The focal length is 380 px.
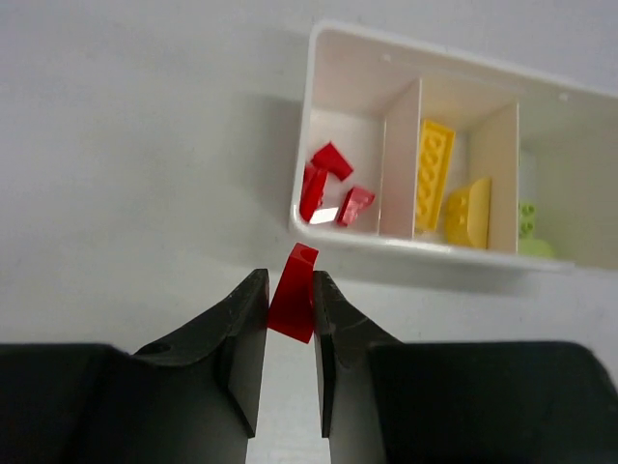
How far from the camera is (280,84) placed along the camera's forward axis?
32.6 cm

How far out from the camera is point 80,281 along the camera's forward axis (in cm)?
27.4

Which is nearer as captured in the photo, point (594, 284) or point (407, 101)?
point (407, 101)

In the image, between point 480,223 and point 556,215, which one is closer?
point 480,223

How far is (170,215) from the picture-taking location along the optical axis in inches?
11.55

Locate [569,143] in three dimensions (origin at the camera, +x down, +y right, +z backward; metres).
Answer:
(-0.084, 0.231, -0.334)

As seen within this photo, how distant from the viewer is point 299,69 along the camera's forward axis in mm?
331

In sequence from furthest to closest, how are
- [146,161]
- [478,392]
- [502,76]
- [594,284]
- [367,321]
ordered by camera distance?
[594,284] > [146,161] > [502,76] > [367,321] > [478,392]

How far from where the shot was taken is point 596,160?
312 millimetres

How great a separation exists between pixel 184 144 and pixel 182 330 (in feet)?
0.81

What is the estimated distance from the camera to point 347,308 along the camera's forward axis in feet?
0.33

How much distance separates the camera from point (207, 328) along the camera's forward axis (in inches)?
3.44

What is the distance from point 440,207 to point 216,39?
24.3 centimetres

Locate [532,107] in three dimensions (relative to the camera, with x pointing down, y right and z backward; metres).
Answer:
(-0.105, 0.180, -0.304)

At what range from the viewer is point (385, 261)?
0.33 meters

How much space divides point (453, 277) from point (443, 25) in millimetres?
248

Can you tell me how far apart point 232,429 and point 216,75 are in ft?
0.98

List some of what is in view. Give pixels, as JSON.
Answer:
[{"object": "white tray", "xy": [311, 116]}]
